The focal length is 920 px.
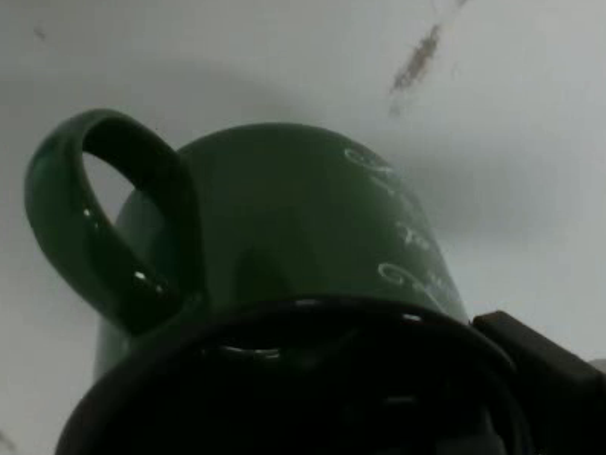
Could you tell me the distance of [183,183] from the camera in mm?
186

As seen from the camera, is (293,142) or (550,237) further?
(550,237)

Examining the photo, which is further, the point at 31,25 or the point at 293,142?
the point at 31,25

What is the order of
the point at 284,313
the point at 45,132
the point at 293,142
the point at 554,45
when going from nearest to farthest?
1. the point at 284,313
2. the point at 293,142
3. the point at 554,45
4. the point at 45,132

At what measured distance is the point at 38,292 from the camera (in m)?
0.320

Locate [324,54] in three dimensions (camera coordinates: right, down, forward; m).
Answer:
(0.006, -0.052, 0.278)

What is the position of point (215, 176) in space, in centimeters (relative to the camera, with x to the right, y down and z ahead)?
(-1.7, -1.0, 18.6)

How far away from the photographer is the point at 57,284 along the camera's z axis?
31.8 centimetres

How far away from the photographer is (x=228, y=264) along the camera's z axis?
6.09 inches

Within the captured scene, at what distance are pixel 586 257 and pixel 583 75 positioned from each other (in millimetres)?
57

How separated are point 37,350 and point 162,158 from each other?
0.159 metres

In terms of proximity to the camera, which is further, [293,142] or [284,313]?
[293,142]

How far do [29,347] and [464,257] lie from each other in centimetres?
15.5

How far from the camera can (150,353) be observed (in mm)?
139

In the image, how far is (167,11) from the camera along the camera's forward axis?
281 mm

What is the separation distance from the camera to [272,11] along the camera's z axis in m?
0.276

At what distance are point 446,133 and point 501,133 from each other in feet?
0.054

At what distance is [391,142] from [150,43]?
0.080m

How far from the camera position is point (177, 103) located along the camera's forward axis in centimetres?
29.0

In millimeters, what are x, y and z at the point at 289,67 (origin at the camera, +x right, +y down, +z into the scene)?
(-4, -48, 281)

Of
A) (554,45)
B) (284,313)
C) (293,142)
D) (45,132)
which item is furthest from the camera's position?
(45,132)

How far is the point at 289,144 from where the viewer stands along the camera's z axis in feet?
0.641

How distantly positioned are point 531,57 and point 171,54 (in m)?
0.108
